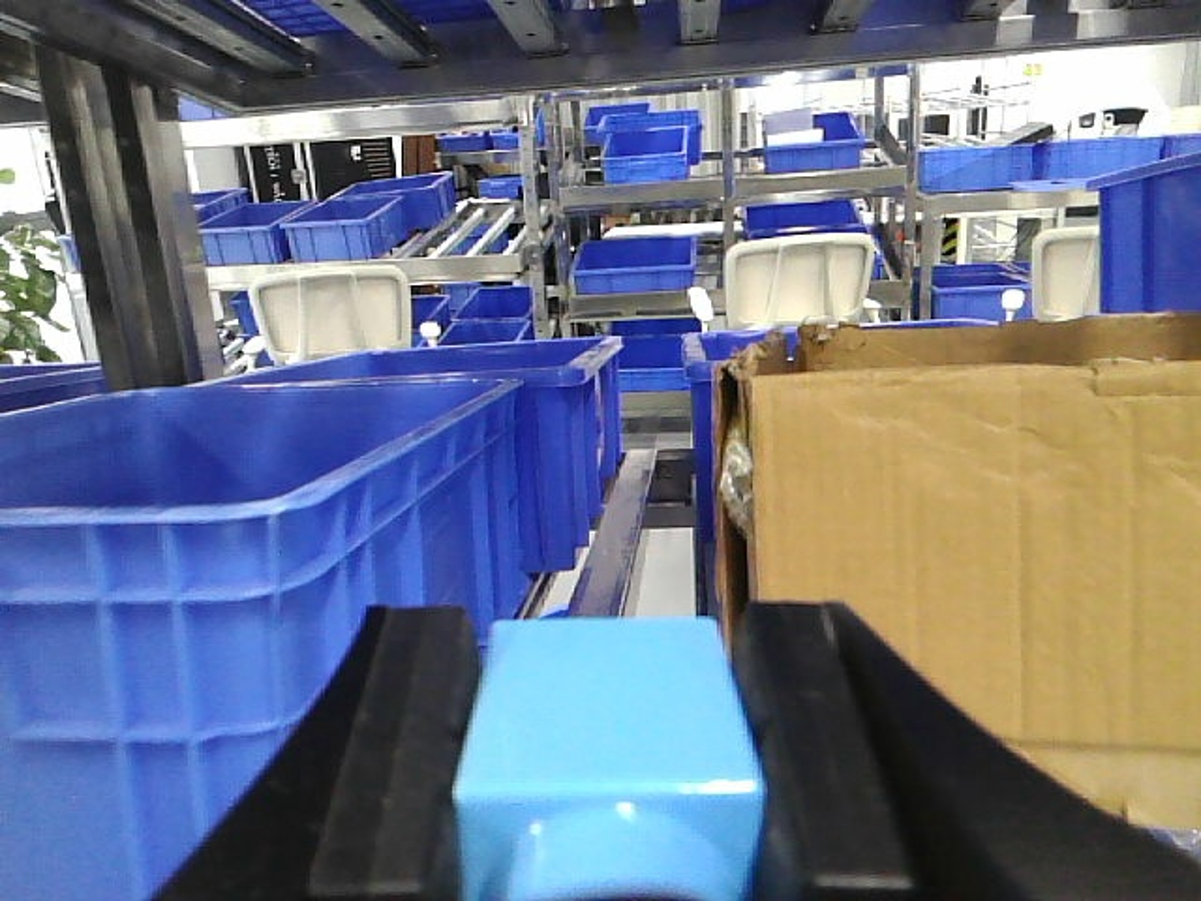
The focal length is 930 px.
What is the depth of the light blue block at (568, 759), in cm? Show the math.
Real size ≈ 2.7 cm
Edges: (462, 759), (755, 759)
Size in the image = 755 − 462 = 293 px
Depth = focal length × real size / size in the image = 930 × 2.7 / 293 = 8.6 cm
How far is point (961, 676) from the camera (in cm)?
39.2
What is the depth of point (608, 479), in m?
1.00
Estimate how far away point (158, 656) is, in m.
0.32
